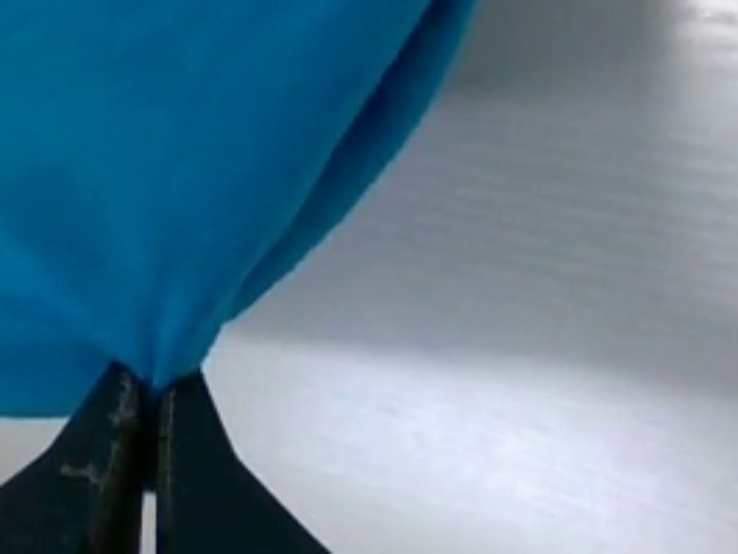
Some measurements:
Query: How far off is the spot at column 257, row 382 from whoever took this picture? In millimeters, please.
Result: approximately 294 millimetres
Query: The spot at column 84, row 535 — depth? In millimeters, please.
Result: approximately 85 millimetres
Query: From this vantage point, how far off is the spot at column 405, row 368? In millimeters, please.
Result: approximately 273 millimetres
